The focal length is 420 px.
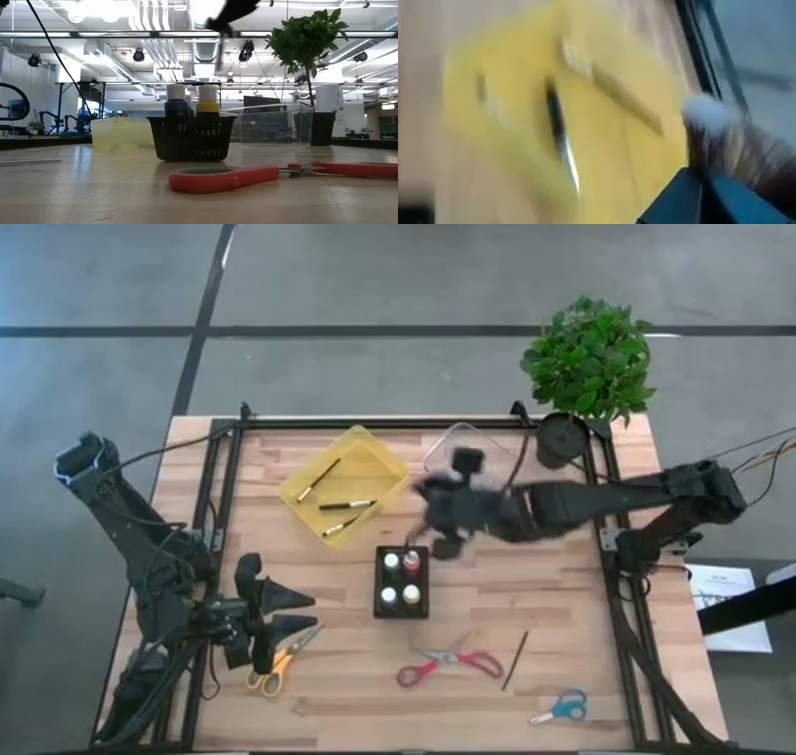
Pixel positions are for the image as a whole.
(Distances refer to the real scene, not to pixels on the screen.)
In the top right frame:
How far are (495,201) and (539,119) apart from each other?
0.305 feet

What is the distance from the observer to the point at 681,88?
538 mm

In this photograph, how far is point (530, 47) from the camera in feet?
1.519

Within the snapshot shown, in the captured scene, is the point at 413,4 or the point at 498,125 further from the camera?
the point at 413,4

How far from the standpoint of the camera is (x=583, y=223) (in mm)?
385

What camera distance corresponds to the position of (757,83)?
2.198m

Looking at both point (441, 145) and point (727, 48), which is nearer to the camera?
point (441, 145)

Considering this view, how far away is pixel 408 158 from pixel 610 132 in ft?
0.619

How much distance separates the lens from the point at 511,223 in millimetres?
359

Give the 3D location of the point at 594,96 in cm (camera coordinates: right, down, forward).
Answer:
(0.0, -1.7, 46.9)

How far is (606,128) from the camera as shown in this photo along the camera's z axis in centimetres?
45.4

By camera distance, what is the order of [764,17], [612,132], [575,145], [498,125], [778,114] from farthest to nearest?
[764,17] → [778,114] → [612,132] → [575,145] → [498,125]

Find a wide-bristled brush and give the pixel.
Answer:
(755,168)

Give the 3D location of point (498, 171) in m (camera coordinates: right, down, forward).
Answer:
(-0.082, 0.051, 0.377)

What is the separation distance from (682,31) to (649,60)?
4.12 inches

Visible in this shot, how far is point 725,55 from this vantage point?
2187 millimetres

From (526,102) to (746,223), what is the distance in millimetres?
366

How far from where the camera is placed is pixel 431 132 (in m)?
0.371
